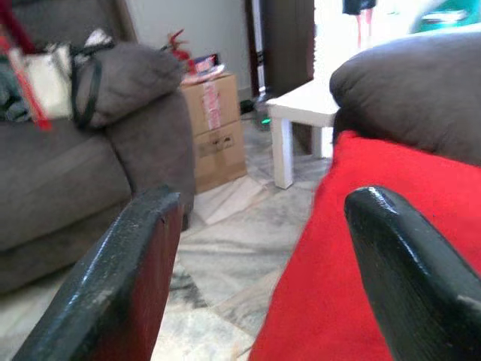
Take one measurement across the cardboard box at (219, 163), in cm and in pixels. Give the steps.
Real size ≈ 22.0 cm
Opposite edges: (217, 129), (221, 183)
Size in pixels = √((221 - 217)² + (183 - 129)²) = 54 px
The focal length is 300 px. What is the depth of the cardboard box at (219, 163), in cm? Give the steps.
Distance from the camera = focal length × real size / size in pixels = 300 × 22.0 / 54 = 122.2 cm
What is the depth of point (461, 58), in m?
0.460
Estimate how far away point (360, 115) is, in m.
0.488
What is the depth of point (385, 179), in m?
0.404
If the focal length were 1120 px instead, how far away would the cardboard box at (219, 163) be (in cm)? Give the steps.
Distance from the camera = focal length × real size / size in pixels = 1120 × 22.0 / 54 = 456.3 cm
